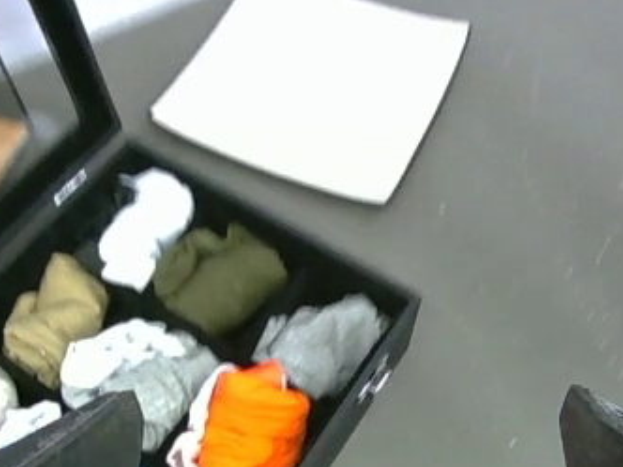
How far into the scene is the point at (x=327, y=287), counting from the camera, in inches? 19.5 inches.
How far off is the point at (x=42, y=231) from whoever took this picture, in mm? 493 millimetres.
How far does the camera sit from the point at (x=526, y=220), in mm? 587 millimetres.
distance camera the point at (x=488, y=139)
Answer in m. 0.635 metres.
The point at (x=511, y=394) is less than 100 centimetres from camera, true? Yes.
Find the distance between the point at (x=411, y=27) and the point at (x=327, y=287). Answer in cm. 30.9 centimetres.
